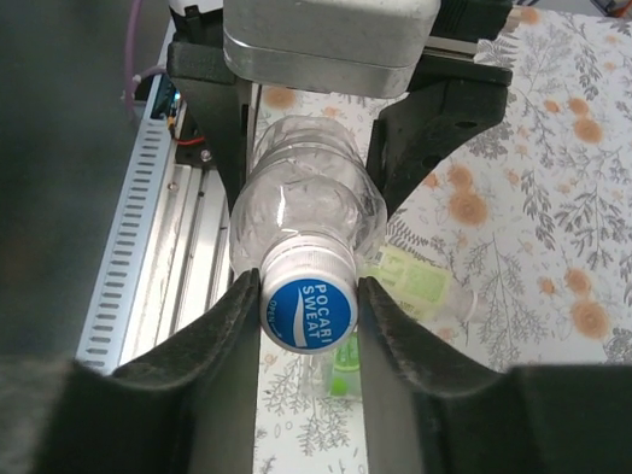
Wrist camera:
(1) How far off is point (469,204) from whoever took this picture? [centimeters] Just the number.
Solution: 55.0
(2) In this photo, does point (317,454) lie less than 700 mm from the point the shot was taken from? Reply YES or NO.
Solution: YES
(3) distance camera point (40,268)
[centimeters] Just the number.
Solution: 47.1
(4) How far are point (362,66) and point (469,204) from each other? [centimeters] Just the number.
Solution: 48.3
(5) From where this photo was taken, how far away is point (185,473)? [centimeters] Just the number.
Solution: 5.9
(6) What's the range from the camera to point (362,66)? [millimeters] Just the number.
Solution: 98
